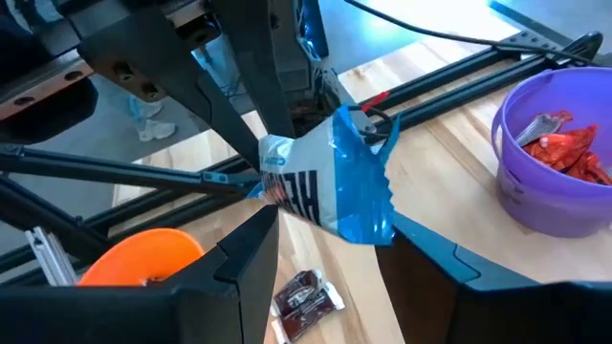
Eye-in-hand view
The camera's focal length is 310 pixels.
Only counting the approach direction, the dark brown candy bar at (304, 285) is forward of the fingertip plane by 18.0 cm.
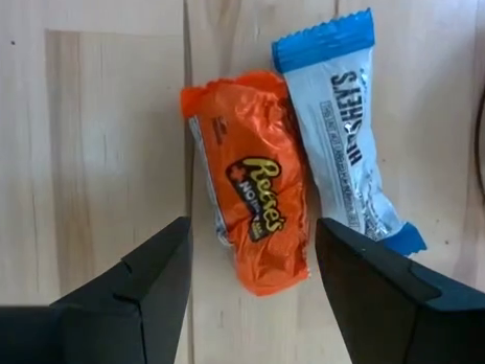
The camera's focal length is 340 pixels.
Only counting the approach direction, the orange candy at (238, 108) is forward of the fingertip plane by 1.0 cm.
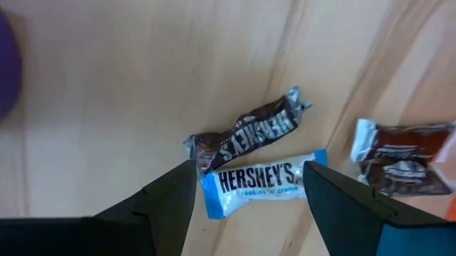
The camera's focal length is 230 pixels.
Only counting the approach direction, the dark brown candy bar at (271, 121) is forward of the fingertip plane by 3.4 cm.
